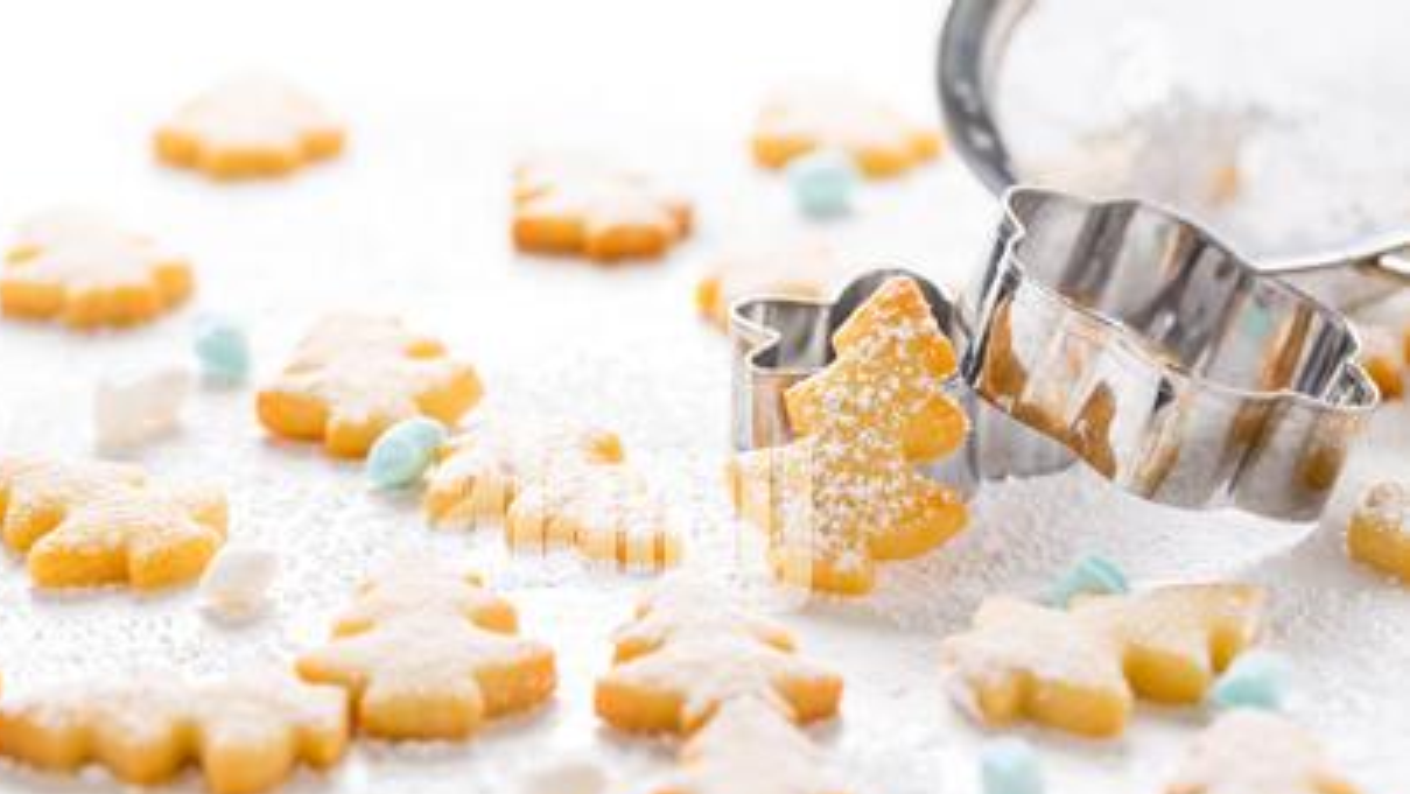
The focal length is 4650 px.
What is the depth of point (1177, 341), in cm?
76.7
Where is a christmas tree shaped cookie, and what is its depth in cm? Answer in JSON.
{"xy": [180, 729], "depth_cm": 64.4}
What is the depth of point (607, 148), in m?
0.885
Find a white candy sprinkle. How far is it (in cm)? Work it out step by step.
Location: (138, 407)
Endpoints: (92, 431), (190, 379)
Span in the image = √((190 - 92)² + (431 - 379)²) = 111 px
True span ≈ 1.8 cm
Distance from the camera = focal length × true span / span in the image = 4650 × 1.8 / 111 = 75.4 cm
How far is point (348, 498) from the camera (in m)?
0.732
